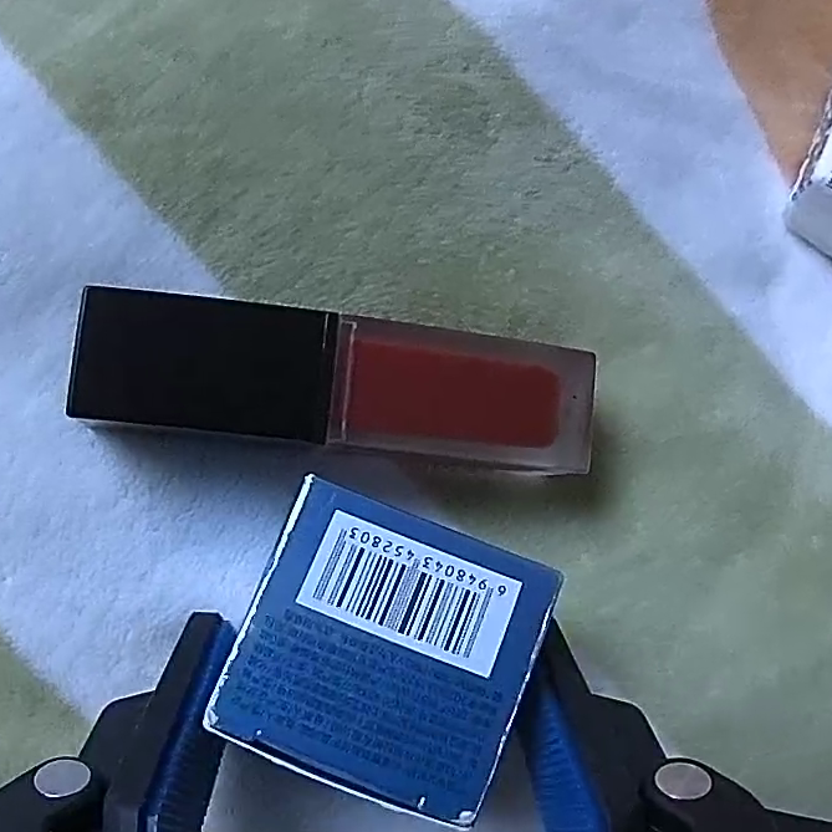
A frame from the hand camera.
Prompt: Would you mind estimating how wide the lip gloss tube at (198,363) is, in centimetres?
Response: approximately 2.0cm

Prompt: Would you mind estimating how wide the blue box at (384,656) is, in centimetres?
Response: approximately 3.6cm

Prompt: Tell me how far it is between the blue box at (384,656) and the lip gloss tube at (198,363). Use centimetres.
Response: approximately 5.2cm

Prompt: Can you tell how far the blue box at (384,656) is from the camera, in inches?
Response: approximately 3.7in

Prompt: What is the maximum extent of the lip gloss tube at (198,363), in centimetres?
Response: approximately 8.2cm

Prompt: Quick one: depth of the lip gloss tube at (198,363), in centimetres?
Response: approximately 11.4cm

